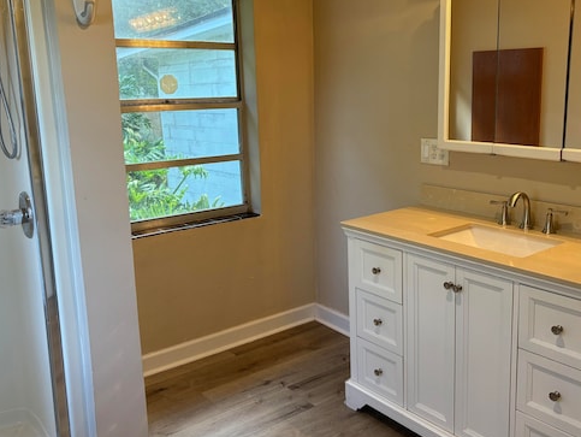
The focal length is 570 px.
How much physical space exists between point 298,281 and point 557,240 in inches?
67.7

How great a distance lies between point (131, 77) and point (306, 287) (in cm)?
161

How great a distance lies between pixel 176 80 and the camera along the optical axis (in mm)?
2927

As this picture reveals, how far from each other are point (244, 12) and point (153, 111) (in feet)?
2.48

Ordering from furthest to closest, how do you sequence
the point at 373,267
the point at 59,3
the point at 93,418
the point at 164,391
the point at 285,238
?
the point at 285,238 > the point at 164,391 > the point at 373,267 > the point at 93,418 > the point at 59,3

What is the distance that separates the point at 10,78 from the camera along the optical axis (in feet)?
6.54

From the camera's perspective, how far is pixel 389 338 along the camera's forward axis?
7.81 ft

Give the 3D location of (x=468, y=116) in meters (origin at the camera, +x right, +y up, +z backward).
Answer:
(0.78, 0.45, -2.42)

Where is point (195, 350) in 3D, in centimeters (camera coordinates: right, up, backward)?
(-52, -72, -315)

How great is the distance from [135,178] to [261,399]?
124 centimetres

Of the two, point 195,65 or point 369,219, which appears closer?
point 369,219

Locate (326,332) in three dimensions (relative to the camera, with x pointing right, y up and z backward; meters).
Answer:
(0.22, -0.68, -3.39)

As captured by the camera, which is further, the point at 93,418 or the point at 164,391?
the point at 164,391

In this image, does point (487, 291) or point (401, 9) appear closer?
point (487, 291)

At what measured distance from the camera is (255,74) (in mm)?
3065

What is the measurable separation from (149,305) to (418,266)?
4.78ft

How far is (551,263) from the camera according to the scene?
1830mm

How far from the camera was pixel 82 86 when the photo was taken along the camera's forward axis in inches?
68.6

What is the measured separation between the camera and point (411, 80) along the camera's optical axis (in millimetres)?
2701

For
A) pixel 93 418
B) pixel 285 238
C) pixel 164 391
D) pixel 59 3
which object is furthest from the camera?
pixel 285 238

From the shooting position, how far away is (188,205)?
3103 millimetres

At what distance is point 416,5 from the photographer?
260 centimetres

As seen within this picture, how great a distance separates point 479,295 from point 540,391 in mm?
355
